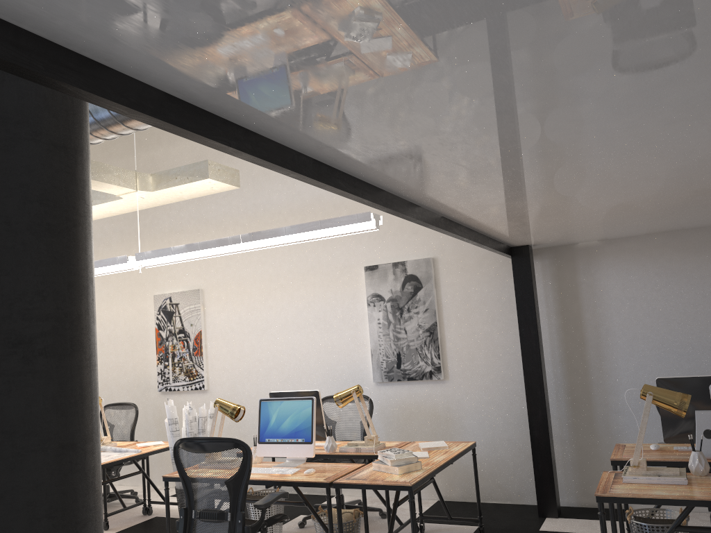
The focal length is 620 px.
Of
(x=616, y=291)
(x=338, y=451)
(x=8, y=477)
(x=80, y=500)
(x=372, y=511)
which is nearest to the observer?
(x=8, y=477)

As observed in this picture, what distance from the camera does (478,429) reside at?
576 centimetres

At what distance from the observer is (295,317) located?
22.1 ft

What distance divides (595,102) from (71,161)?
71.8 inches

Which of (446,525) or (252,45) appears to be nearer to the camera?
(252,45)

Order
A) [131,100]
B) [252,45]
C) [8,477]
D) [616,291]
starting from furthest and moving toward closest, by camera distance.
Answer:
[616,291], [8,477], [131,100], [252,45]

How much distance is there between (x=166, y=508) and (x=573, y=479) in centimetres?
339

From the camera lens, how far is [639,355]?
518cm

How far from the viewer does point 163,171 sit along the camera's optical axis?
223 inches

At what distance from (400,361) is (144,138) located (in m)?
4.47

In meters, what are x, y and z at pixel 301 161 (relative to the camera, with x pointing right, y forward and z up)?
(-0.20, 2.24, 0.42)

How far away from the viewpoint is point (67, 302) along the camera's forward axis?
7.04 ft

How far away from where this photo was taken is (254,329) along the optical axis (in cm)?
696

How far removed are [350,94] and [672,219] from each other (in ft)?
11.9

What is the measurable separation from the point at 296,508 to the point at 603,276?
3.60m

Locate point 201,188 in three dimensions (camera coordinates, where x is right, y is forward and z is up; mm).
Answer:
(-1429, 5721, 814)

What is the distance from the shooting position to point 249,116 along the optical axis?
185cm

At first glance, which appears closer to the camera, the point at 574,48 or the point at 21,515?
the point at 574,48

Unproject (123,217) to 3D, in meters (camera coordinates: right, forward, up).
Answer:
(-3.01, 7.98, 0.76)

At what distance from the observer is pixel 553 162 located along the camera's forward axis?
8.69ft

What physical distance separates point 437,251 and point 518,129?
388 centimetres

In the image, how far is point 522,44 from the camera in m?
1.52

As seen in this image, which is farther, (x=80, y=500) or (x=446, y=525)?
(x=446, y=525)
